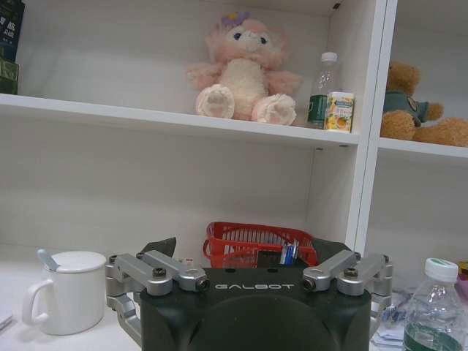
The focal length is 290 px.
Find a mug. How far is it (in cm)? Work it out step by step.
Pixel: (67, 291)
Endpoints: (62, 334), (66, 251)
Apparent size = sqrt((66 - 62)^2 + (334 - 251)^2) = 83 px
True size ≈ 12.1 cm
Distance from the camera = focal length * true size / apparent size = 290 * 12.1 / 83 = 42.3 cm
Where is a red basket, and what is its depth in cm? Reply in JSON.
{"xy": [259, 246], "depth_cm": 56.2}
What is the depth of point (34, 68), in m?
0.71
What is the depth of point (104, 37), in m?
0.71
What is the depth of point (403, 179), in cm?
76.4
